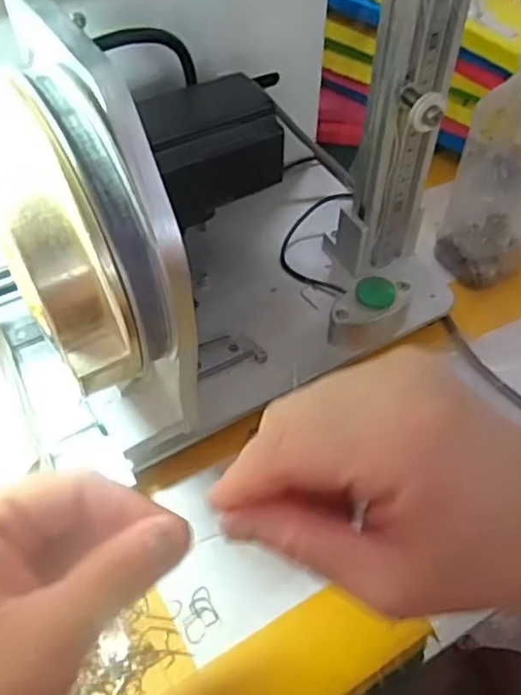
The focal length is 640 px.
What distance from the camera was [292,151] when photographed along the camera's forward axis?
47.1 cm

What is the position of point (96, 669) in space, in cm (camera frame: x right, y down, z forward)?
(-7.4, 14.6, 29.2)

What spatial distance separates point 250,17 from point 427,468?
1.123ft

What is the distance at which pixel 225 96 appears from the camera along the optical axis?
38.6 cm

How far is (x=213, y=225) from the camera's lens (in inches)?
17.73

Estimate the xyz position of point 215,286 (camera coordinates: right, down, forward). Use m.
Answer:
(-0.028, -0.039, 0.413)

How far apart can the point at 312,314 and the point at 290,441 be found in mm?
238

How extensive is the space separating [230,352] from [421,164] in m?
0.156

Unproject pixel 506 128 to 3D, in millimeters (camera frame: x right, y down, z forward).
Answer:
(143, -127, 367)

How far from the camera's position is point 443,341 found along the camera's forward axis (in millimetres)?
411

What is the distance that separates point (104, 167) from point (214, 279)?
0.210 metres

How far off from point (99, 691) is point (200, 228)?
288 millimetres

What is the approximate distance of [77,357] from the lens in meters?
0.229

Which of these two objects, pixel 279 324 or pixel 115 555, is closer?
pixel 115 555

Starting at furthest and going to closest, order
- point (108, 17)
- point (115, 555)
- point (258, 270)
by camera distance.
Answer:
point (258, 270) > point (108, 17) > point (115, 555)

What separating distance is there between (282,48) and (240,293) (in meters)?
0.163

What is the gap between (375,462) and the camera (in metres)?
0.156

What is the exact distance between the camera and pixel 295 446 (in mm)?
166

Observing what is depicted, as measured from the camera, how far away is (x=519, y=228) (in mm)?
414

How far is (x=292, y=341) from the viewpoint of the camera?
1.266 feet

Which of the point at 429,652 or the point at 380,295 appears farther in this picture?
the point at 380,295

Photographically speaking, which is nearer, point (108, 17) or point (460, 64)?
point (108, 17)

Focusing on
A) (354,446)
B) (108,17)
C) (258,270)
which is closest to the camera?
(354,446)
